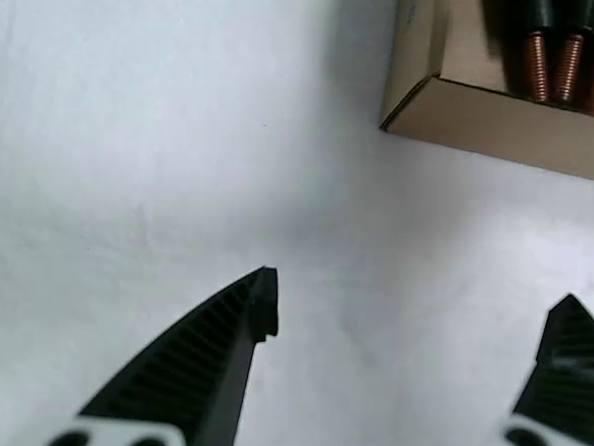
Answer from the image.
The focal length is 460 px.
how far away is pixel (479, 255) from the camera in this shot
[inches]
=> About 7.5 in.
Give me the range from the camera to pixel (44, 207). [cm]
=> About 16.2 cm.
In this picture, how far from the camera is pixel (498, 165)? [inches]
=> About 7.7 in.
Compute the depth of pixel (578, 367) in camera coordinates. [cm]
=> About 9.3 cm.
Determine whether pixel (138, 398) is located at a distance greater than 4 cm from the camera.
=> Yes.
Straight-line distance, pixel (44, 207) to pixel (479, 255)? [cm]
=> About 16.6 cm.
